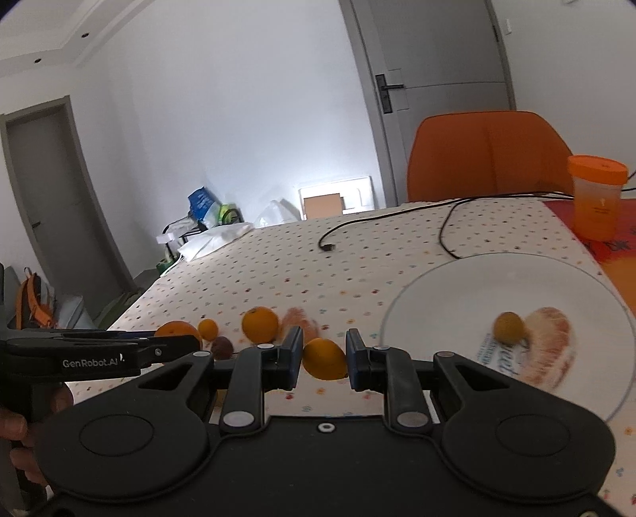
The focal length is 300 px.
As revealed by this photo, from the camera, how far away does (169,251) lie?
2062 mm

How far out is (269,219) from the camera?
1.73 metres

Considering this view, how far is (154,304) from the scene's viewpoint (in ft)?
1.41

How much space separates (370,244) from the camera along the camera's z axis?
436mm

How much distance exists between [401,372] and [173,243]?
2285 mm

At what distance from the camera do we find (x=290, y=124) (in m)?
1.65

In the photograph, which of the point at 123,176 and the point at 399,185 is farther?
the point at 123,176

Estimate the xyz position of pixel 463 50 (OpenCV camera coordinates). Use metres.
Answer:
(0.757, -1.172, 1.196)

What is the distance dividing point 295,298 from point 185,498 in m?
0.32

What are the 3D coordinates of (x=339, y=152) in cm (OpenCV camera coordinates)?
(7.5, -65.2, 167.7)

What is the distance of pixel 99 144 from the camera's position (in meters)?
1.92

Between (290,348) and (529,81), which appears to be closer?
(290,348)

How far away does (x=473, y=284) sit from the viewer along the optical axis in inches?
10.02

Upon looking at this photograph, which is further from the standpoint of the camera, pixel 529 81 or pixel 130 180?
pixel 130 180

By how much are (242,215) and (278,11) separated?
4.673ft

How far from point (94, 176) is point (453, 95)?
3.01 meters

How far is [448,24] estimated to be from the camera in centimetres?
113.6

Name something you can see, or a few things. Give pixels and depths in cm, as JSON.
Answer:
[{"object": "white plate", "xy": [457, 286], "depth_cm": 25.5}, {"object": "small orange fruit", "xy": [324, 359], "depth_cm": 12.0}]
